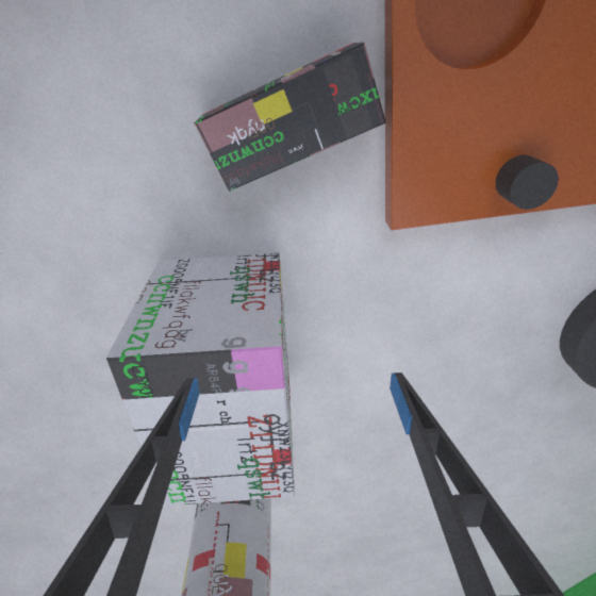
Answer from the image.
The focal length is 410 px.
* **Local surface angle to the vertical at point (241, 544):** 0°
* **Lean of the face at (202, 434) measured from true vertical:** 90°
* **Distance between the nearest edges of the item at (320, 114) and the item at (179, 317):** 45 mm
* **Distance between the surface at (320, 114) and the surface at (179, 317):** 107 mm
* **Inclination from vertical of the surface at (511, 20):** 90°
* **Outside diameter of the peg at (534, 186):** 22 mm
